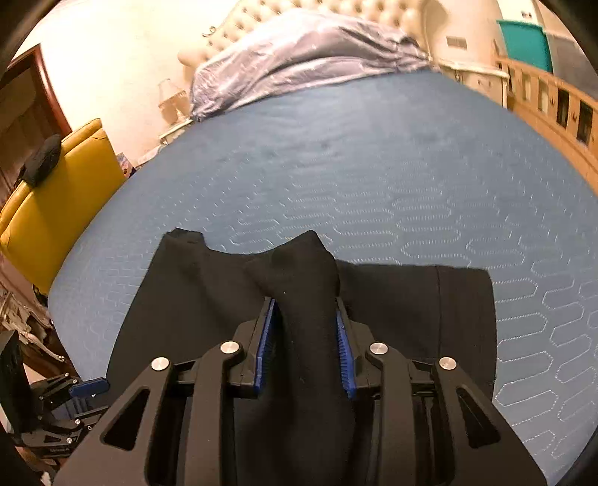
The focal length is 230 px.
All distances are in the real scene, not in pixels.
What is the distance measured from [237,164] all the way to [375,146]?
29.2cm

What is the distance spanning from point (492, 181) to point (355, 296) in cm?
25.6

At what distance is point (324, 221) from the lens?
0.26 m

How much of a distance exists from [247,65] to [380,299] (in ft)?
4.67

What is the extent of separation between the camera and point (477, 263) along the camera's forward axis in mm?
165

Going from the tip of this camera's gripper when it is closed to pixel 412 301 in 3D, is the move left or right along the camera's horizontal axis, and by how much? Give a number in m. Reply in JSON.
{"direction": "right", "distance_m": 0.074}

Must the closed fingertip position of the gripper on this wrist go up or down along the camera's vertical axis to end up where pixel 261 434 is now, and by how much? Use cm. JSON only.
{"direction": "down", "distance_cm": 7.3}

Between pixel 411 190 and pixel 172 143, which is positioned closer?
pixel 411 190

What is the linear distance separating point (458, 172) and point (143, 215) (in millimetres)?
654

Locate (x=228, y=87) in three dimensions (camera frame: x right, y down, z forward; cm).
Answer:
(-44.0, -98.6, 110.6)

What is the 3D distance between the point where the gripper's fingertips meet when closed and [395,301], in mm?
66

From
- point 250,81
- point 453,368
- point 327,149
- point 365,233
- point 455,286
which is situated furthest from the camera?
point 250,81

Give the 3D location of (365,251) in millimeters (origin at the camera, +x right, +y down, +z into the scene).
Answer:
(62, 2, 217)

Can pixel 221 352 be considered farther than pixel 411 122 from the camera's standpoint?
No

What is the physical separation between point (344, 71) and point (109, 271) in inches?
47.69

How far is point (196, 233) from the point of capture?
1.041ft

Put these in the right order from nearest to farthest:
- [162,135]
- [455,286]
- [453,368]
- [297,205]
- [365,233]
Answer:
[453,368], [455,286], [365,233], [297,205], [162,135]

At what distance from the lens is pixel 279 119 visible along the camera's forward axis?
0.63 meters

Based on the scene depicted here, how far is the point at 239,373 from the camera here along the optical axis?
0.212 ft

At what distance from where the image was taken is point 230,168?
0.46m

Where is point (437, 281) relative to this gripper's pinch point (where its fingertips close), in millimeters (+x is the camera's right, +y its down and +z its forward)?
(98, -13, 17)

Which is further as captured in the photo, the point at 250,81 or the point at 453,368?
the point at 250,81

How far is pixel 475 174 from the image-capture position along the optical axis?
0.783ft

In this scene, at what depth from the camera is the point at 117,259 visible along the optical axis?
0.38 metres

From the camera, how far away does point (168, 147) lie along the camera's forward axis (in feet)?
3.56

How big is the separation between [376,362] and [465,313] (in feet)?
0.34

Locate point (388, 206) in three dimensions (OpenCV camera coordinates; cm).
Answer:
(9.9, -4.9, 24.7)
